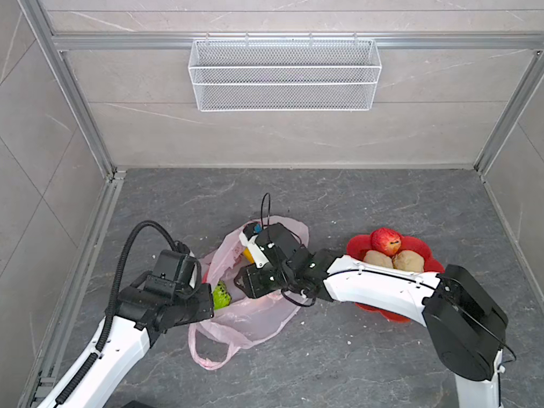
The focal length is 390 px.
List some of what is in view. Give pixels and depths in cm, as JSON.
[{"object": "white wire mesh basket", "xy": [223, 77], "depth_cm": 90.8}]
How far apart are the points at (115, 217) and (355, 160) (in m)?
0.749
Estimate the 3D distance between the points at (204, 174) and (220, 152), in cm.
8.7
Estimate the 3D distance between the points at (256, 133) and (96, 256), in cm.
56.3
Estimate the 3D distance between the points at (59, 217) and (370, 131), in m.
0.889
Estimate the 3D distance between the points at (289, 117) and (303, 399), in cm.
72.9
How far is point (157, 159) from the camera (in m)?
1.245
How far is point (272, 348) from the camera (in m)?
0.874
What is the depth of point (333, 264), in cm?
64.9
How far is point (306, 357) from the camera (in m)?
0.864
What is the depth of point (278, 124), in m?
1.153
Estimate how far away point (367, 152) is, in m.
1.223
